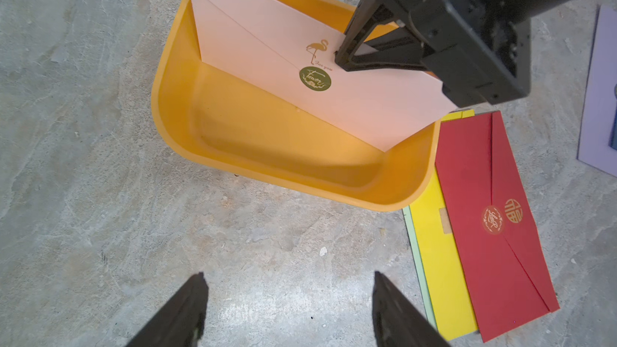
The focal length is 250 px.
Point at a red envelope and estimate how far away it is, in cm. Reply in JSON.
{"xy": [512, 292], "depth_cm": 27.6}
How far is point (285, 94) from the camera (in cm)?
26.1
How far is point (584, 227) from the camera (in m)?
0.302
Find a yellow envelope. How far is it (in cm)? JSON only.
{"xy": [452, 306], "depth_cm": 26.7}
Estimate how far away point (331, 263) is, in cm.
25.6
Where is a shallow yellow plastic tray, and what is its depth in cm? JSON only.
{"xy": [237, 129], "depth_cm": 26.1}
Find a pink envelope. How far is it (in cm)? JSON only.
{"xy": [261, 41], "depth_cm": 21.8}
